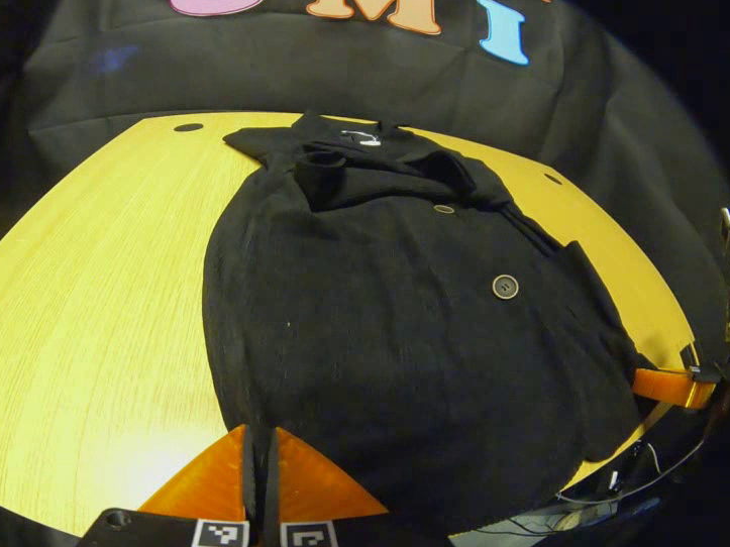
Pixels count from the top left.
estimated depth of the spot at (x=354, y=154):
12.2 inches.
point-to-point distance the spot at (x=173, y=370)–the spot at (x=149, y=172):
11.6 inches.
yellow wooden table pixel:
(x=76, y=318)
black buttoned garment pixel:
(x=388, y=339)
